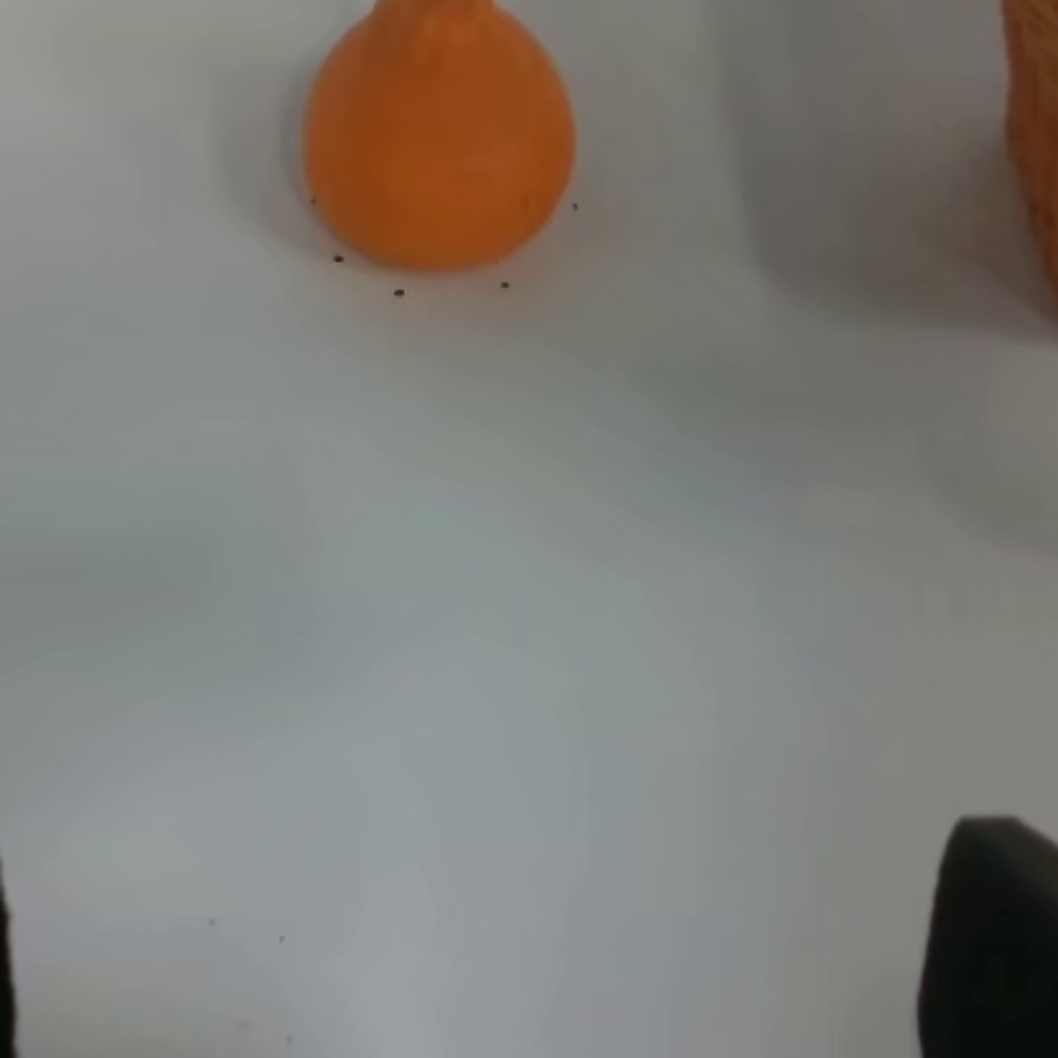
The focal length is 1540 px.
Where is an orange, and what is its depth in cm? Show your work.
Location: (436, 118)
Edges: (351, 242), (526, 30)
Size in the image = √((526 − 351)² + (242 − 30)²) = 275 px
Real size ≈ 8.3 cm
Distance = focal length × real size ÷ size in the image = 1540 × 8.3 ÷ 275 = 46.5 cm
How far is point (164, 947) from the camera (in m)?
0.38
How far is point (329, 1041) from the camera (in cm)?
37.2
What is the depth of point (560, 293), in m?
0.50
